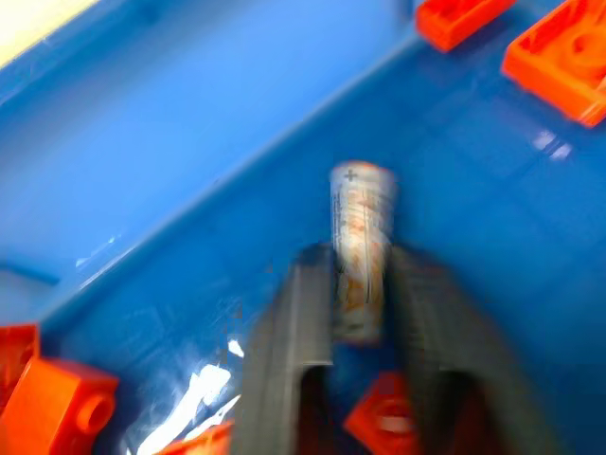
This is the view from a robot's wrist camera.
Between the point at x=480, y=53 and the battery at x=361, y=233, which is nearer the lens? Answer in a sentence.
In the comparison between the battery at x=361, y=233 and the point at x=480, y=53, the closer to the camera is the battery at x=361, y=233.
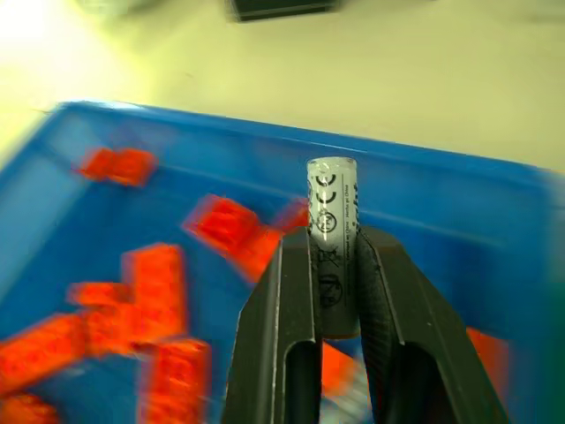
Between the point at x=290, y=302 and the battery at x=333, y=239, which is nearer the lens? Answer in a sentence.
In the comparison between the battery at x=333, y=239 and the point at x=290, y=302, the closer to the camera is the point at x=290, y=302.
